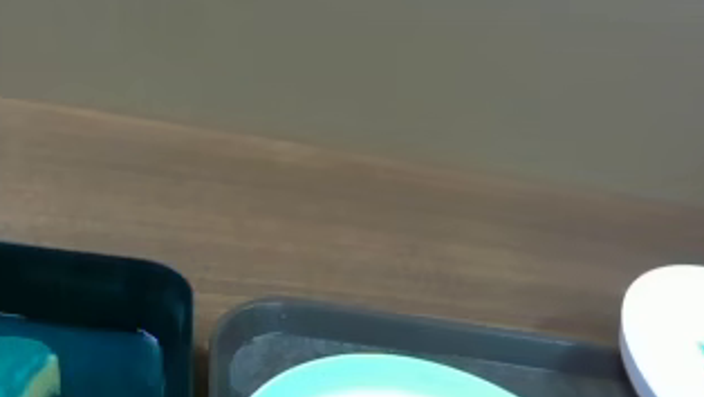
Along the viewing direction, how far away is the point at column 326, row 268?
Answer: 47.2 cm
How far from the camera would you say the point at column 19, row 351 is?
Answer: 28.6 cm
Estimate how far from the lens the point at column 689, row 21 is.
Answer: 64.3 cm
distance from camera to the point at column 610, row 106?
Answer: 67.1 cm
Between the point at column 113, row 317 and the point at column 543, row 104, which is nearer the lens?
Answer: the point at column 113, row 317
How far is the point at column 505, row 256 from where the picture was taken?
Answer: 54.9 cm
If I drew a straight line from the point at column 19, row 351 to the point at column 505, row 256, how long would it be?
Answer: 36.3 cm
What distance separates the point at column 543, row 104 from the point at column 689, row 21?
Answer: 13.0 cm
